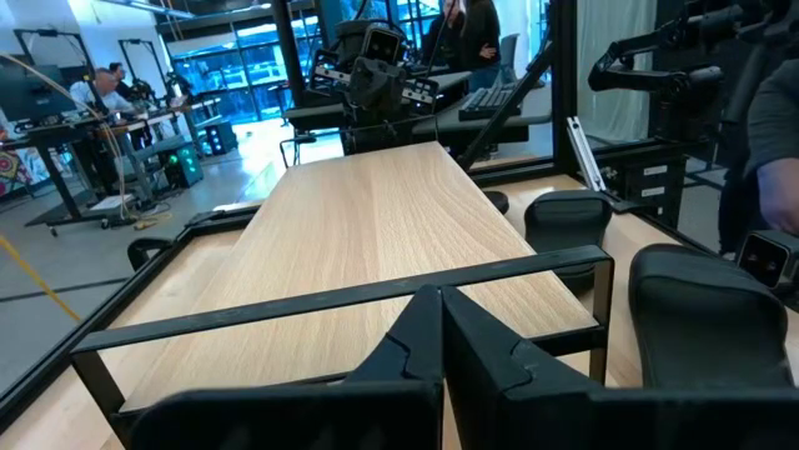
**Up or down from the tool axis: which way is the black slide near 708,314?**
down

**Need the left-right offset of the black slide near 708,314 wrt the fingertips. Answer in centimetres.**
right 22.6 cm

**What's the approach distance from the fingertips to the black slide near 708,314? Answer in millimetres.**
174 mm

